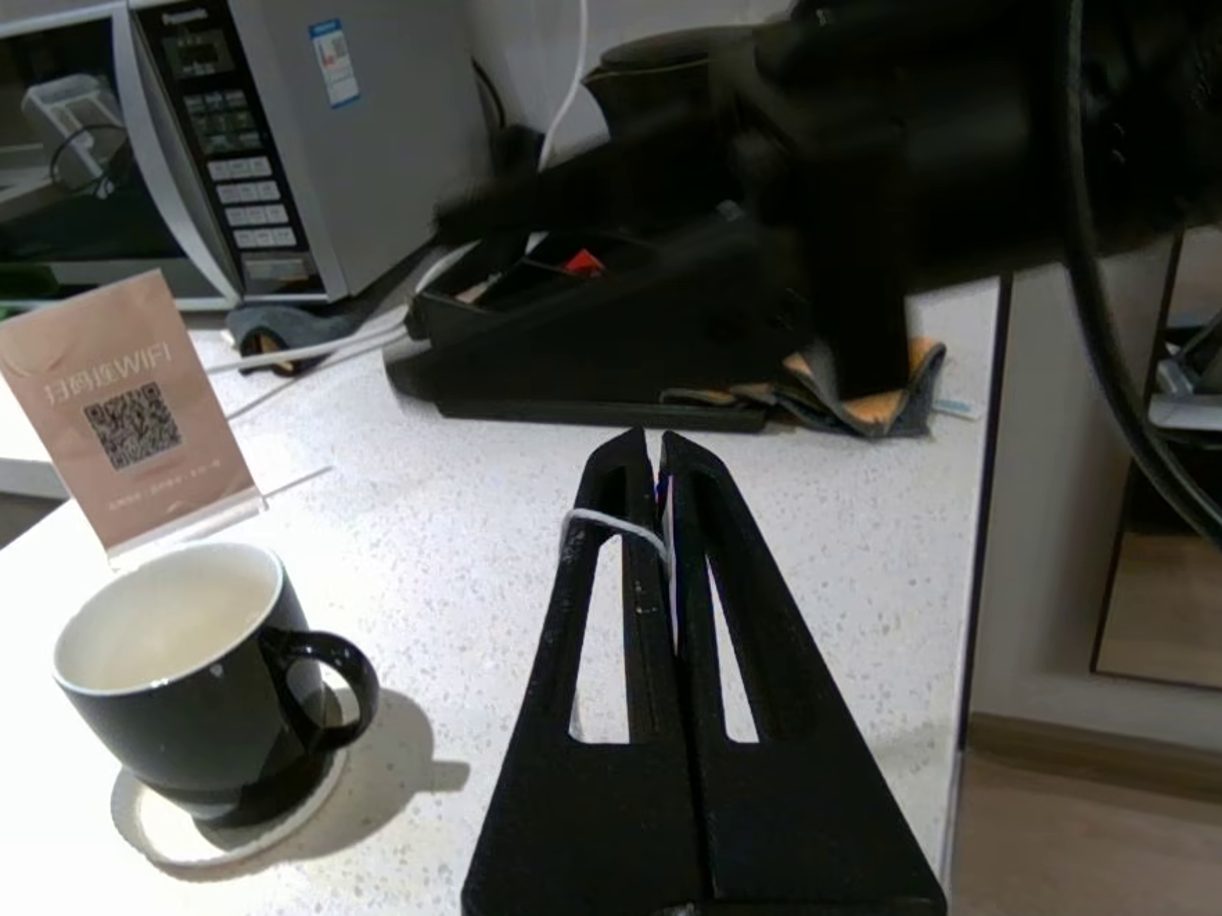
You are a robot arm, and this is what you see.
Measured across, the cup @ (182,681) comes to 12 cm.
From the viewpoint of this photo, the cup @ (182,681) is 32 cm away.
